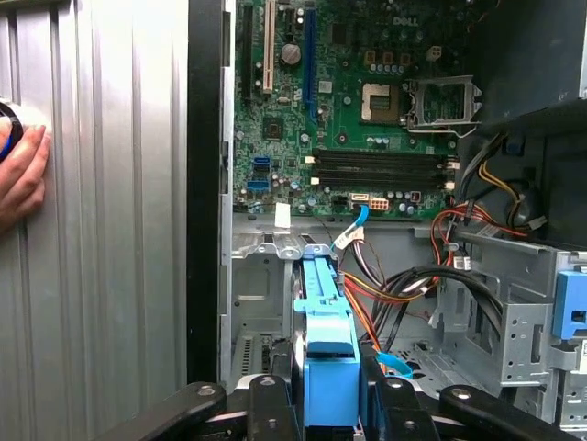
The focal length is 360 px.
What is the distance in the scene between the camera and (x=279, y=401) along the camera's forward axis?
0.101m

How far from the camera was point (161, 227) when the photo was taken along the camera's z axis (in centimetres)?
38.6

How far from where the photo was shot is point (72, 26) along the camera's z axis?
1.189 feet

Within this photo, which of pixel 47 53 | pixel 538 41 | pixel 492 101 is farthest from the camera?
pixel 47 53

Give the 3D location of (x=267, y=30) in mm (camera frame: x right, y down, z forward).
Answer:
(-25, -189, 352)

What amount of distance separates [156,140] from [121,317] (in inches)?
7.65

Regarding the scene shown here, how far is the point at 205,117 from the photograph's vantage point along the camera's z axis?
21.2 centimetres

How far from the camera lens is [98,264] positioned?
1.262 ft

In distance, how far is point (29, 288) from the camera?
1.249ft

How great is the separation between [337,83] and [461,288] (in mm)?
241

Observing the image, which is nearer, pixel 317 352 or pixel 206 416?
pixel 206 416

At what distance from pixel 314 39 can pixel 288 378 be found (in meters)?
0.336

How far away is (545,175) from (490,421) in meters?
0.396

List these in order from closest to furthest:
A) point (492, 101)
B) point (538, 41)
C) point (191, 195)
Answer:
point (191, 195), point (538, 41), point (492, 101)

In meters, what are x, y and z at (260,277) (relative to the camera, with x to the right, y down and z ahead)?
(-0.037, 0.057, 0.399)

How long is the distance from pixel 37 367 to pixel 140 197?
0.710 feet

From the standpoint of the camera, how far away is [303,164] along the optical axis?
0.375m

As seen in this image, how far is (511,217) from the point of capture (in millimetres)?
371

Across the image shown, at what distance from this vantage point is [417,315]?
415mm

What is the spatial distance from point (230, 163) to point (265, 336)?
0.230m

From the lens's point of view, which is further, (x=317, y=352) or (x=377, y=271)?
(x=377, y=271)

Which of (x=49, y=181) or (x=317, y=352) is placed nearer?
(x=317, y=352)

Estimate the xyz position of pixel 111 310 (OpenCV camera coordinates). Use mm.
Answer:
(-197, 92, 390)
